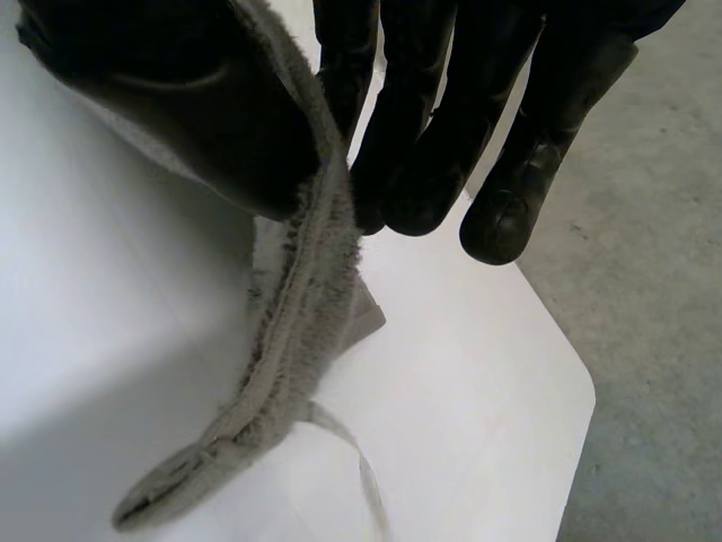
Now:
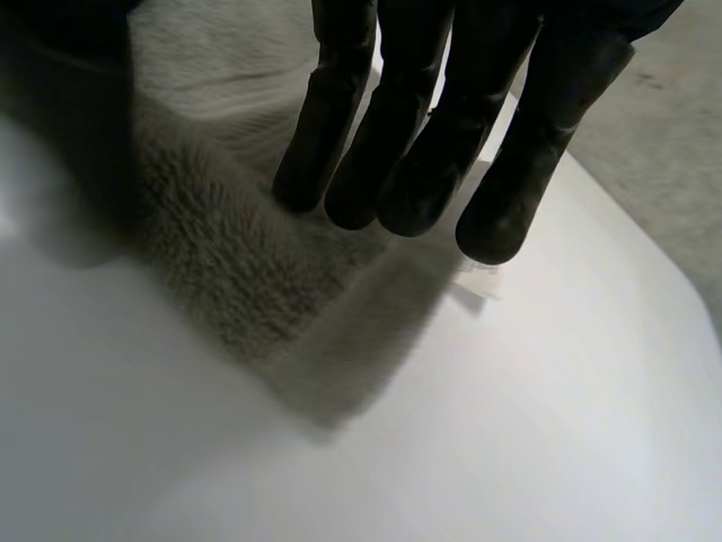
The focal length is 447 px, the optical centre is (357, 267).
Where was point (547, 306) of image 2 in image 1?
[435, 402]
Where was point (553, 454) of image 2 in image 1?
[403, 491]
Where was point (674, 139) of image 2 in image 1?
[592, 276]
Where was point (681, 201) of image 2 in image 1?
[594, 321]
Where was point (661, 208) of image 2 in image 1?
[579, 322]
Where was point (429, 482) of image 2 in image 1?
[323, 493]
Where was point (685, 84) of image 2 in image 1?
[602, 240]
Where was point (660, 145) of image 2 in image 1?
[582, 277]
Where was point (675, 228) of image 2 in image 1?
[587, 339]
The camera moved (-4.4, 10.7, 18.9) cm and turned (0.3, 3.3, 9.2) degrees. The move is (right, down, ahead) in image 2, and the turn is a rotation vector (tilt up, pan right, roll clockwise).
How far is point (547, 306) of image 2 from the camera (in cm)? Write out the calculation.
In image 1: (435, 402)
Lens distortion: small
Without the rotation = (435, 402) rotated by (-0.3, -3.3, -9.2) degrees = (429, 391)
Disparity in x = 429 - 547 = -118 px
Pixels from centre = 429 - 357 = 72 px
Depth = (focal length × move right - pixels from centre × move ahead) / disparity = (447 × (-4.4) - 72 × 18.9) / (-118) = (-1966.8 - 1360.8) / (-118) = -3327.6 / (-118) = 28.2 cm
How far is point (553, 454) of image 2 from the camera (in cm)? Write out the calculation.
In image 1: (403, 491)
Lens distortion: small
Without the rotation = (403, 491) rotated by (-0.3, -3.3, -9.2) degrees = (413, 484)
Disparity in x = 413 - 553 = -140 px
Pixels from centre = 413 - 357 = 56 px
Depth = (focal length × move right - pixels from centre × move ahead) / disparity = (447 × (-4.4) - 56 × 18.9) / (-140) = (-1966.8 - 1058.4) / (-140) = -3025.2 / (-140) = 21.6 cm
